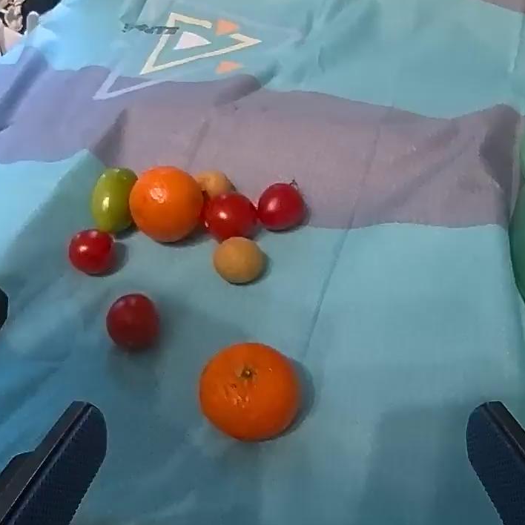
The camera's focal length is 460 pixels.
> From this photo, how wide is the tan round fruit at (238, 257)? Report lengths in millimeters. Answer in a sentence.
Measured across, the tan round fruit at (238, 257) comes to 27 millimeters.
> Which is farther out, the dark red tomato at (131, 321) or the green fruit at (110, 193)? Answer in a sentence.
Of the dark red tomato at (131, 321) and the green fruit at (110, 193), the camera is farther from the green fruit.
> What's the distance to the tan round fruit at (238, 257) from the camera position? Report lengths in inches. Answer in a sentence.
The tan round fruit at (238, 257) sits 9.5 inches from the camera.
